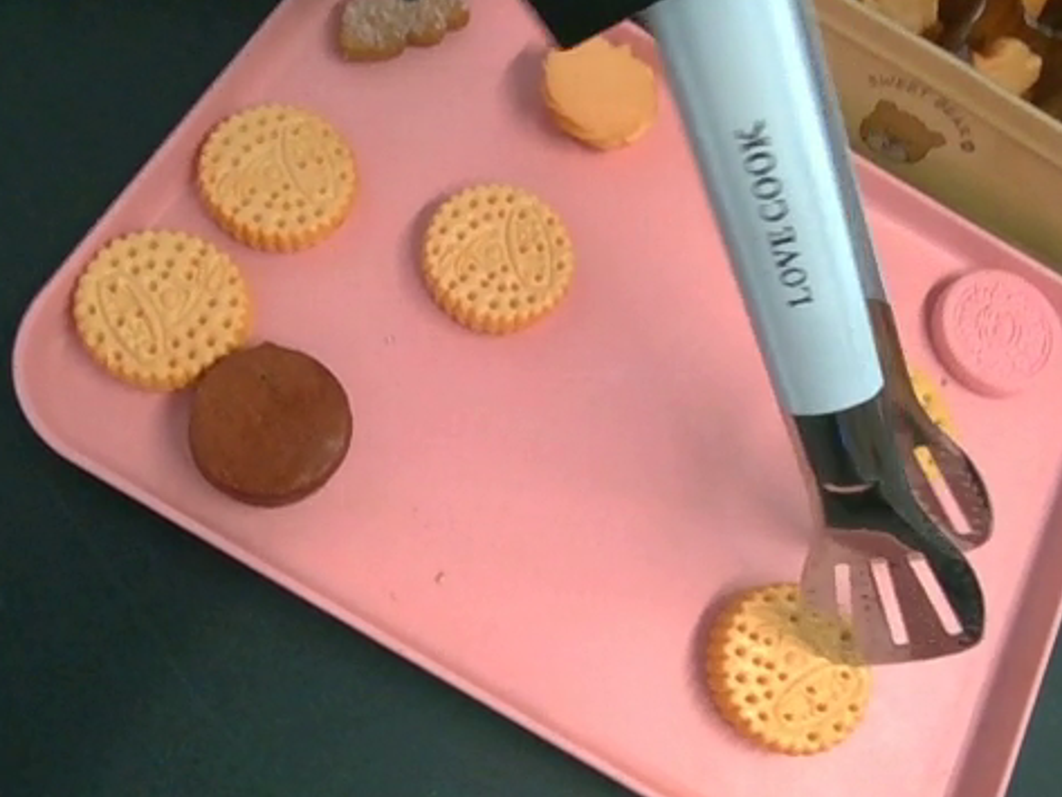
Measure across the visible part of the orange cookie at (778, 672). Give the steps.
True size ≈ 5.0 cm
Edges: (719, 610), (843, 741)
Size in pixels = √((843 - 719)² + (741 - 610)²) = 180 px
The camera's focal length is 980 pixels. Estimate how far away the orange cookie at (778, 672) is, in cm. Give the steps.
Depth = focal length · true size / size in pixels = 980 · 5.0 / 180 = 27.2 cm
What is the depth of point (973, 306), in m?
0.325
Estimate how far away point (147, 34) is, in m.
0.313
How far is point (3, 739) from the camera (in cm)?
24.7
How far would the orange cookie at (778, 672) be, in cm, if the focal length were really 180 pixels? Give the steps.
Depth = focal length · true size / size in pixels = 180 · 5.0 / 180 = 5.0 cm
